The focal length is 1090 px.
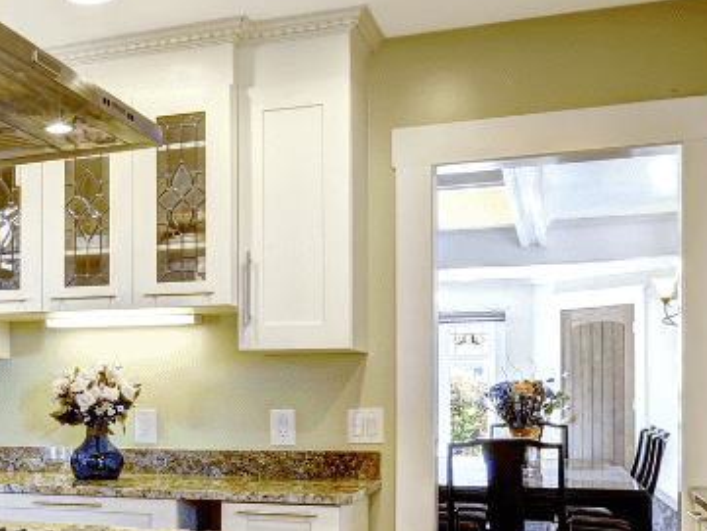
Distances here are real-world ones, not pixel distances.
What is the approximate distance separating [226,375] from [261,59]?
1100 millimetres

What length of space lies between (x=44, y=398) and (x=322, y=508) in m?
1.31

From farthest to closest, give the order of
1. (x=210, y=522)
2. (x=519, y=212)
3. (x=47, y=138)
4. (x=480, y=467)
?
(x=480, y=467)
(x=519, y=212)
(x=210, y=522)
(x=47, y=138)

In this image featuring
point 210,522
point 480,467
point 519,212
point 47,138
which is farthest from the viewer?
point 480,467

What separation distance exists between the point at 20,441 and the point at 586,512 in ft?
8.94

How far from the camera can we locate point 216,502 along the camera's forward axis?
11.4 ft

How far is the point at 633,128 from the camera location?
3.89 metres

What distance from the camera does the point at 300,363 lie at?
12.9 feet

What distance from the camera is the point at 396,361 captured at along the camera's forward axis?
391 cm

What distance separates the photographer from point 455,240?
9146mm

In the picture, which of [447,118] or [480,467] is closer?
[447,118]

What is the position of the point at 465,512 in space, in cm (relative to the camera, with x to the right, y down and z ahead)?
(49, 116, 538)

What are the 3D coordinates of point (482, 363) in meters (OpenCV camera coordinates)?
(1.00, 0.84, 9.84)

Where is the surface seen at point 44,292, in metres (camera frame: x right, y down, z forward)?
(-1.07, 0.08, 3.74)

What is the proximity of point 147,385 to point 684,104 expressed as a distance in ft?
6.34

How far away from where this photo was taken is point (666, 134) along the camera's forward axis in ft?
12.7

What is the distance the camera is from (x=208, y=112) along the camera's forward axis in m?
3.72

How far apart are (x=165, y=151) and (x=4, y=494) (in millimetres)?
1287

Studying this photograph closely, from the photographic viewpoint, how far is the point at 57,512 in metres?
3.40

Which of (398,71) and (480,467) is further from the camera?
(480,467)

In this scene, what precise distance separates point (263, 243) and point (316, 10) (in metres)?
0.75

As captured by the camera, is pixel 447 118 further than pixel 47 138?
Yes

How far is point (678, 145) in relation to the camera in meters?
3.88
